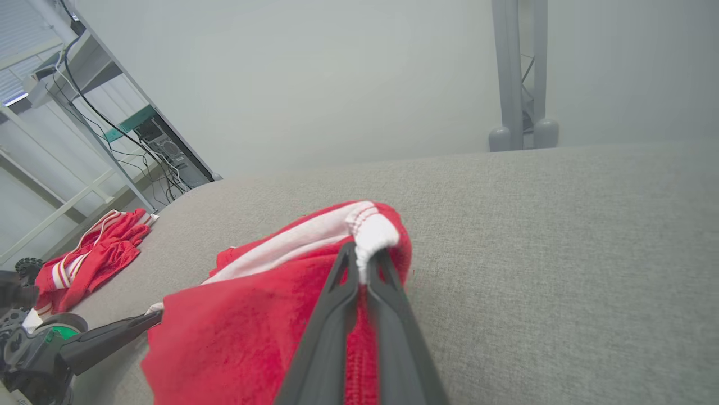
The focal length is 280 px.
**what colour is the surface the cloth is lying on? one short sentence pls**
The surface is grey.

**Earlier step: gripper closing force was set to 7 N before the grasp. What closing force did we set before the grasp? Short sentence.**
The closing force was set to 7 N.

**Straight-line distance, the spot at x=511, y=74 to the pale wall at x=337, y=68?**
327 millimetres

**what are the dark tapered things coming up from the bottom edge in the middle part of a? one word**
gripper

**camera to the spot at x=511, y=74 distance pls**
459 millimetres

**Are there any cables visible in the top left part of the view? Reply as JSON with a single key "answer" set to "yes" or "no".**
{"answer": "yes"}

